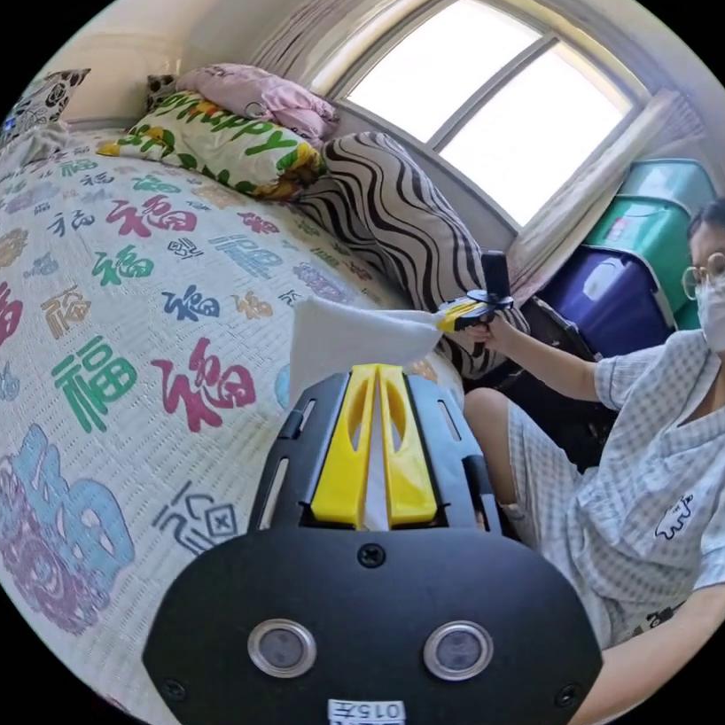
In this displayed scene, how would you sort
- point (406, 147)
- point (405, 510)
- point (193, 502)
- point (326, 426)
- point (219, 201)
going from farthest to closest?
point (406, 147)
point (219, 201)
point (193, 502)
point (326, 426)
point (405, 510)

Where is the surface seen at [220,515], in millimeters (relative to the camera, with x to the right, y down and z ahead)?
(-136, 143, 189)

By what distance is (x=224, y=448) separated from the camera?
0.768ft

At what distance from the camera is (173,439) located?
0.205 metres

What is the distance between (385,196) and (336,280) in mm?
346

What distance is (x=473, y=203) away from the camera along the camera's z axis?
95.7cm

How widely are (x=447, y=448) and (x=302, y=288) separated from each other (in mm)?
506

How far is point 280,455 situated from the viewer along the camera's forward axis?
7.7 cm

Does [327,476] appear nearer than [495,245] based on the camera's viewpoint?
Yes

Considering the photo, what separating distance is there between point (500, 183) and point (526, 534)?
5.126 feet

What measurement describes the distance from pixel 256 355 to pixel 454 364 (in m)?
0.615

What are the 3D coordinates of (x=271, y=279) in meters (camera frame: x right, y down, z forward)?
(-0.186, -0.166, 0.473)

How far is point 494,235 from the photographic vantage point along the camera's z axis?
38.87 inches

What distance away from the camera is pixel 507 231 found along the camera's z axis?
0.978 meters

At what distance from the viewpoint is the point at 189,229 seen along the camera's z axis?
1.337 ft

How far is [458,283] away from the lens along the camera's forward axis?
0.700 metres

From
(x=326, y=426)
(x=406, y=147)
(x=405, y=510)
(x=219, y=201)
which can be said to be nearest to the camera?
(x=405, y=510)

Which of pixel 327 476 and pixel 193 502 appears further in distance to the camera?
pixel 193 502

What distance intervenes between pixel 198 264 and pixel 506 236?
1.240m

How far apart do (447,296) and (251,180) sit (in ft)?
2.532

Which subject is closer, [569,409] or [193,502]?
[193,502]

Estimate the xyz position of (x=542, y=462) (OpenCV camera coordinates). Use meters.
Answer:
(0.405, 0.230, 0.446)

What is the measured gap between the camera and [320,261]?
68.2 cm
